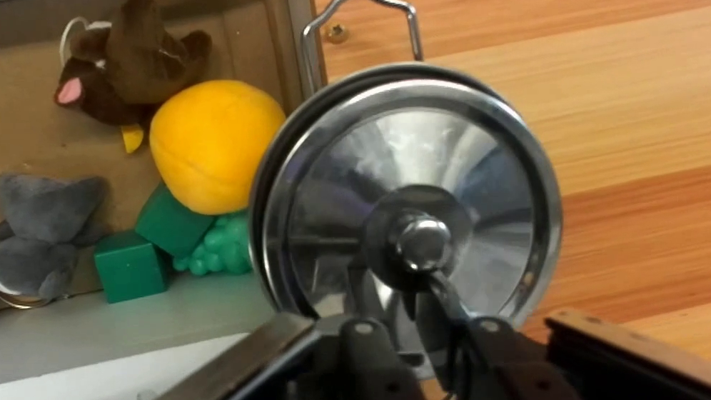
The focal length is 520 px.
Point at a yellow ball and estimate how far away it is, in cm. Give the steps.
Pixel: (218, 148)
Endpoints: (182, 203), (235, 80)
Span in the image = √((235 - 182)² + (203 - 80)²) = 134 px
Physical span ≈ 6.3 cm
Depth = focal length · physical span / span in the image = 520 · 6.3 / 134 = 24.4 cm
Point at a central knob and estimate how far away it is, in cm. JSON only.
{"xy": [425, 243], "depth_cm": 15.1}
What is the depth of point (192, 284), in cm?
29.4
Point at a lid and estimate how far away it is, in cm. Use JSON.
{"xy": [364, 176], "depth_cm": 15.8}
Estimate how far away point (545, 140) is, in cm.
21.1
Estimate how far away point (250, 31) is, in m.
0.274
